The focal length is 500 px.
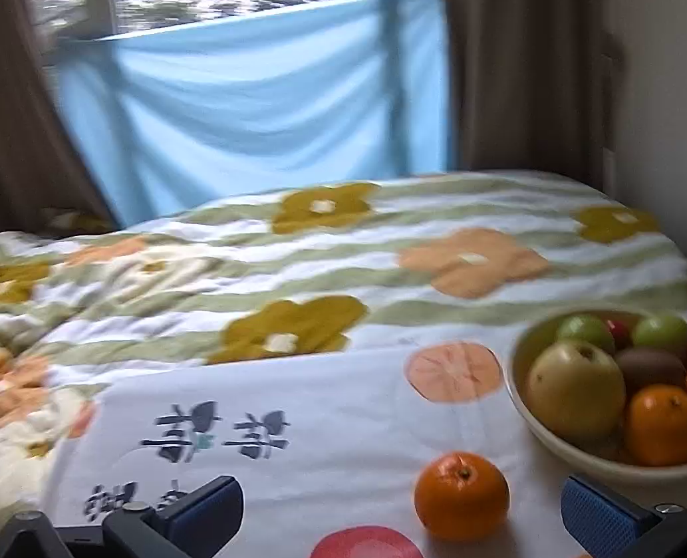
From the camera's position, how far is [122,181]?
1666mm

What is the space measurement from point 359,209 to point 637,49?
941 mm

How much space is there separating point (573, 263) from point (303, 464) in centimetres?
77.9

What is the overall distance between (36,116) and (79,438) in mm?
1477

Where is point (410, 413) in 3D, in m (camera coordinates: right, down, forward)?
(0.052, 0.106, 0.380)

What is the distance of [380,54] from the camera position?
1.541 metres

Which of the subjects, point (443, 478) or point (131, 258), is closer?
point (443, 478)

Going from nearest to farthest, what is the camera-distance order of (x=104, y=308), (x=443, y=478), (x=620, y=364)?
(x=443, y=478) < (x=620, y=364) < (x=104, y=308)

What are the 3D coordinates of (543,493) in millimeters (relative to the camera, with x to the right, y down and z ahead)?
(134, 142, 292)

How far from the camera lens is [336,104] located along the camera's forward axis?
1610 mm

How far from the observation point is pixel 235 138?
1.636 metres

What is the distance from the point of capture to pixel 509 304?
2.715ft

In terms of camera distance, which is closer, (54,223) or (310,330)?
(310,330)

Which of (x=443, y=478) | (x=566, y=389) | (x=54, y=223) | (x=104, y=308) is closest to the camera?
(x=443, y=478)

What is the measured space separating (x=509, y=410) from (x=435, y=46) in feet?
4.846

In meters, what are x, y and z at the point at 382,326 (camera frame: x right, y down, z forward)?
(0.063, 0.077, 0.799)

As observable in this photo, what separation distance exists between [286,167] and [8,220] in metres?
1.065

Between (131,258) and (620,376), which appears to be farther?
(131,258)

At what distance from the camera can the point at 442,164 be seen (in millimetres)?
1708

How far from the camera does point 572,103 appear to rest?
141.7 cm

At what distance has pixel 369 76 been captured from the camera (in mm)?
1573

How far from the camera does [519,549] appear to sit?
0.258 meters

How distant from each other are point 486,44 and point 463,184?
481 mm
